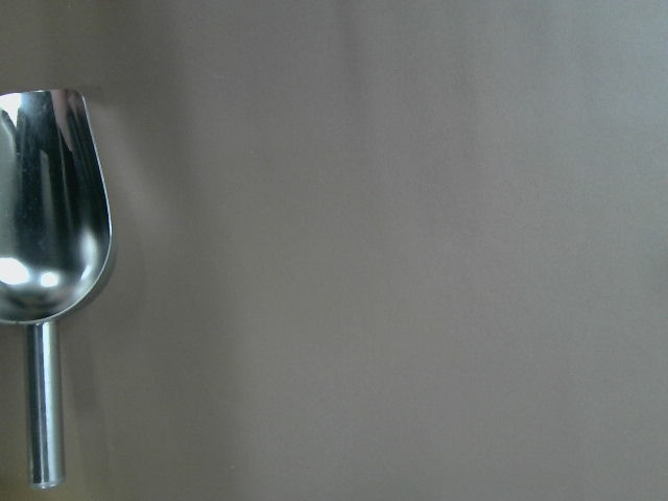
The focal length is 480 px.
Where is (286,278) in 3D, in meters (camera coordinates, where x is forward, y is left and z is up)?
(0.330, 0.033, -0.020)

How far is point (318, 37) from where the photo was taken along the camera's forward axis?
1.041 ft

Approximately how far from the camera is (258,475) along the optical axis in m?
0.34

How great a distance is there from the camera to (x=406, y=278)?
0.33m

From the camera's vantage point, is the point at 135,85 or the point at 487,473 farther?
the point at 487,473

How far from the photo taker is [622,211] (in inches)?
13.10

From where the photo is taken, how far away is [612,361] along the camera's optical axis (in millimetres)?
341

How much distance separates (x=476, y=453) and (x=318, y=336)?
0.14m

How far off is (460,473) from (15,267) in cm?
32.6

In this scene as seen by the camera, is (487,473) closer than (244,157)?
No

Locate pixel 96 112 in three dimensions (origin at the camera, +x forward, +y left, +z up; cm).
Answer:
(31.7, 15.7, 9.0)

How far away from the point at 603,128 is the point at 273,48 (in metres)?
0.23

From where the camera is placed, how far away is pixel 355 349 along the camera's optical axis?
13.19 inches

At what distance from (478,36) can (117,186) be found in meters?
0.26

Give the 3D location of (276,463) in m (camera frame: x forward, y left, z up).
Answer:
(0.340, 0.042, -0.151)

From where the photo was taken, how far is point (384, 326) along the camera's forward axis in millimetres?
334

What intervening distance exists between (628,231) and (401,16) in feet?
0.70

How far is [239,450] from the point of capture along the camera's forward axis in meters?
0.34

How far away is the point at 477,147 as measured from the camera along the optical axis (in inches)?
12.84

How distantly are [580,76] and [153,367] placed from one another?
1.152 feet
